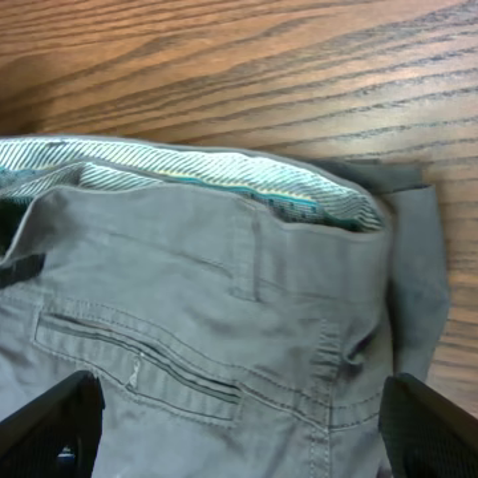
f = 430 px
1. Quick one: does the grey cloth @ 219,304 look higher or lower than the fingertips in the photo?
Higher.
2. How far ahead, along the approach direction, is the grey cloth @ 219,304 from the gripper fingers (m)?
0.126 m.
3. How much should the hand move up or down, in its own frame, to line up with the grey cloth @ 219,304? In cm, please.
5.9 cm down.
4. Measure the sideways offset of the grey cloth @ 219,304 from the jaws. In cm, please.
1.2 cm left.
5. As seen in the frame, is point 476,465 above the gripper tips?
No.
